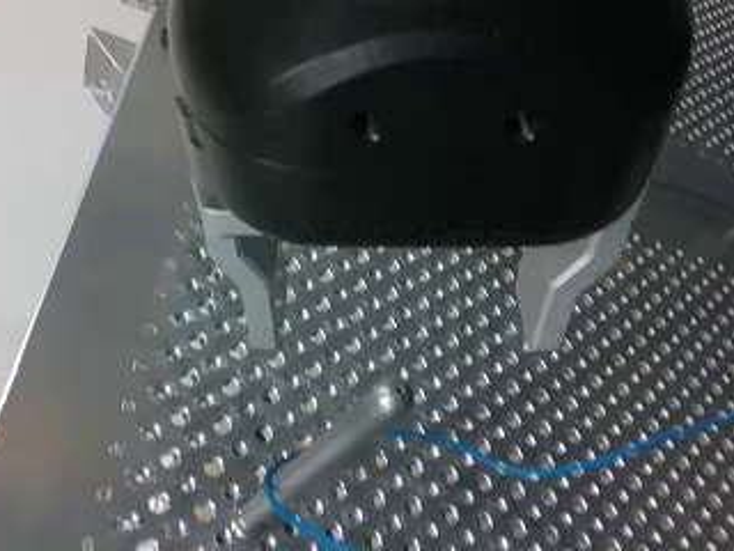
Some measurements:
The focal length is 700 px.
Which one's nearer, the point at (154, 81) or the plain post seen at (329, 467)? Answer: plain post seen at (329, 467)
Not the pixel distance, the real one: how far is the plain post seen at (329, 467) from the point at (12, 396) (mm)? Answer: 161
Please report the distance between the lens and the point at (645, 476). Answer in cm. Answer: 40.8
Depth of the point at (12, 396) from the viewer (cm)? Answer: 29.3
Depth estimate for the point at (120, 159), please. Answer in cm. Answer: 37.4
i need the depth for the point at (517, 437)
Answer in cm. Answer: 38.6
